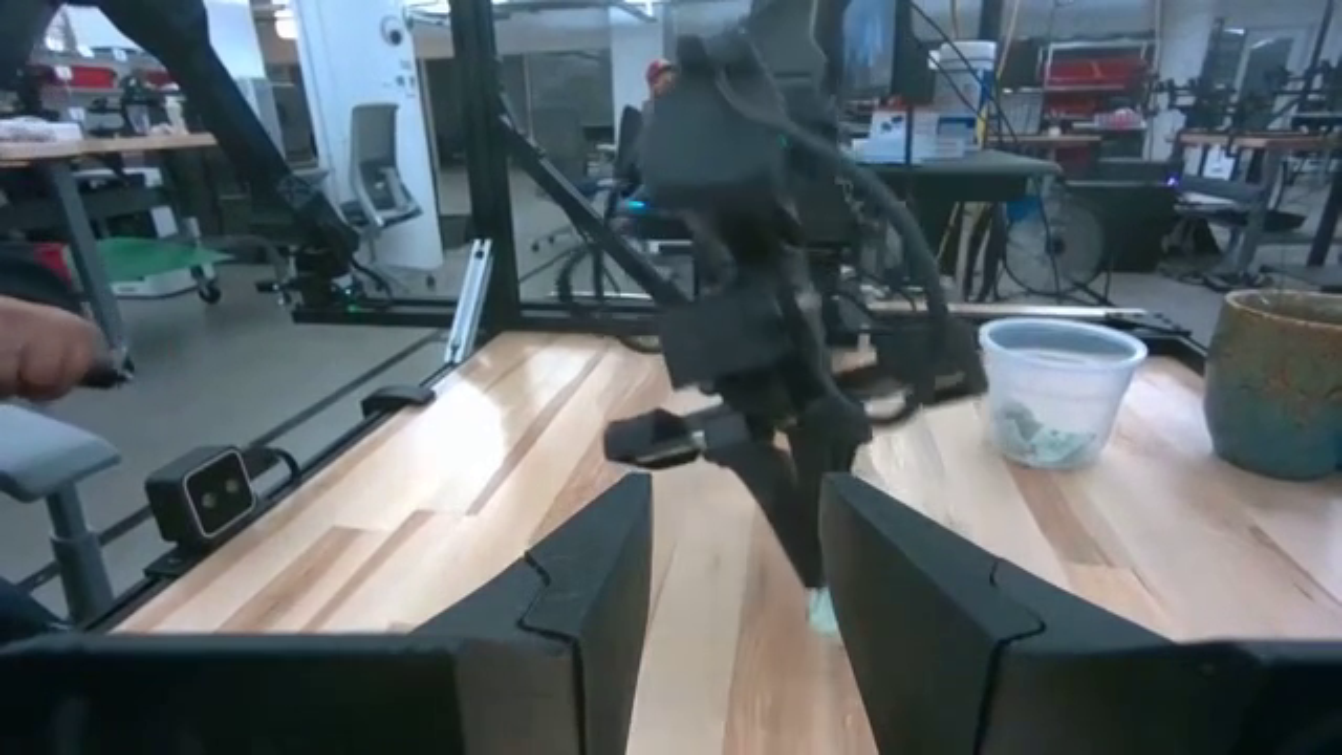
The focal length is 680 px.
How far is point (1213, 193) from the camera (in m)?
3.465
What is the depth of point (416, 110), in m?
3.683
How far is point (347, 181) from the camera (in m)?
3.651
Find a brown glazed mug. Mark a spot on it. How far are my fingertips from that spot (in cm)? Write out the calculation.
Where the fingertips would meet: at (737, 496), depth ≈ 10.9 cm
Brown glazed mug: at (1273, 359), depth ≈ 43.9 cm
Ahead = object depth − fingertip depth = 43.9 − 10.9 = 33.0 cm
Right of the fingertips ≈ 38.1 cm
Down from the fingertips ≈ -3.2 cm
Total distance = √(ahead² + right² + down²) = √(33.0² + 38.1² + (-3.2)²) = 50.5 cm
